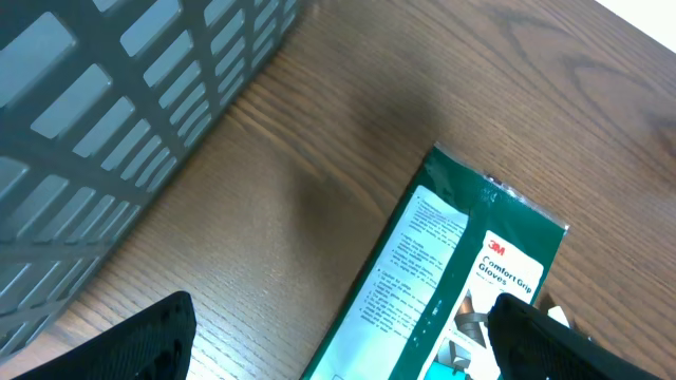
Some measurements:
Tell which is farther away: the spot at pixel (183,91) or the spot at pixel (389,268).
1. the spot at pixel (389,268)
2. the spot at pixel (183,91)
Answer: 1
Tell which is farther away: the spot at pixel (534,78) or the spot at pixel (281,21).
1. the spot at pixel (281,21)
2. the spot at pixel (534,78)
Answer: 2
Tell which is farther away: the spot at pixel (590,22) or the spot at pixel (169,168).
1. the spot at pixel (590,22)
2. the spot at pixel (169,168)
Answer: 1
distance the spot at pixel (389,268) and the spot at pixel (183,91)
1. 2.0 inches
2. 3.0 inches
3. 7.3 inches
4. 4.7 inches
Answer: 3
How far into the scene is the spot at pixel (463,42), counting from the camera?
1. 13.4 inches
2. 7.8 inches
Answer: 1
